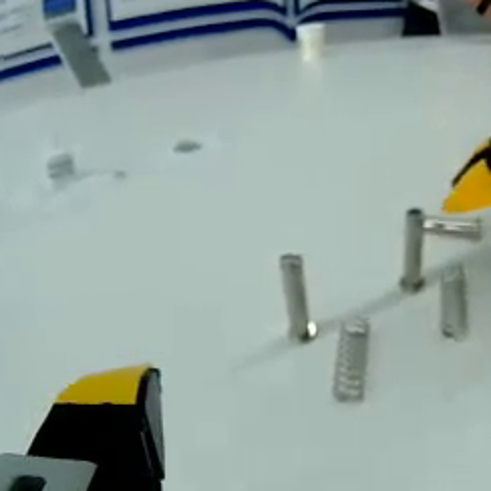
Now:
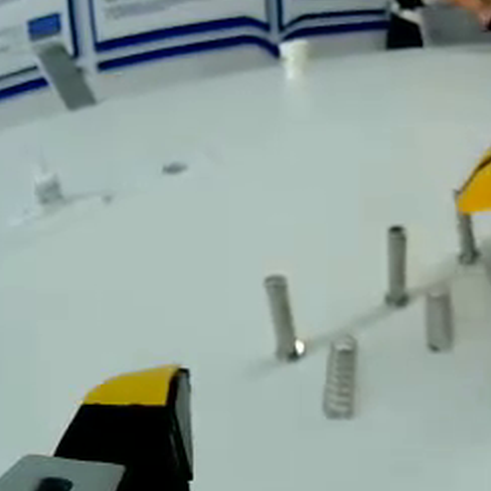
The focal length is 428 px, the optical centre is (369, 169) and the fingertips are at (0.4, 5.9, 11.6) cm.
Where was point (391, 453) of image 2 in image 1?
[402, 440]
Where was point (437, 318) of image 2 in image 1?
[452, 305]
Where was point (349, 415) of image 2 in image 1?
[359, 399]
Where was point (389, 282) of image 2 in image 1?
[404, 266]
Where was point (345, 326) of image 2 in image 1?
[358, 309]
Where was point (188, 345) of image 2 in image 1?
[193, 327]
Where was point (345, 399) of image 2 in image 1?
[355, 382]
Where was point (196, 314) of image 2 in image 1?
[205, 294]
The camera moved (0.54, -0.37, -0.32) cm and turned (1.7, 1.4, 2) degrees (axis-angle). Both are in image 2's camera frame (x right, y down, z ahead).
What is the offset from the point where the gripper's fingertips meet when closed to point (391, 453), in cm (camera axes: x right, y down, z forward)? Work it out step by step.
Same point in image 1: (402, 440)
Lens distortion: too large to triangulate
Estimated depth ≈ 17.6 cm
Right of the camera ≈ 1.1 cm
Down from the camera ≈ 13.9 cm
Offset = (right, down, depth) − fingertips = (1.1, 13.9, 17.6) − (0.4, 5.9, 11.6) = (0.7, 8.0, 6.0) cm
Would the fingertips close on that exact spot? no
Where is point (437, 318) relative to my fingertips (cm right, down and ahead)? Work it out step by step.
Same point in image 1: (452, 305)
Lens distortion: small
Corrected for the turn = (452, 305) rotated by (-1.7, -1.4, -2) degrees = (447, 316)
Parallax in x = 447 − 437 = 10 px
Pixels from centre = 447 − 369 = 78 px
Depth = (focal length × move right − pixels from centre × move ahead) / parallax = (428 × 0.54 − 78 × (-0.32)) / 10 = (231.12 − (-24.96)) / 10 = 256.08 / 10 = 25.6 cm
Right of the camera ≈ 4.3 cm
Down from the camera ≈ 9.4 cm
Offset = (right, down, depth) − fingertips = (4.3, 9.4, 25.6) − (0.4, 5.9, 11.6) = (3.9, 3.5, 14.0) cm
Would the fingertips close on that exact spot? no
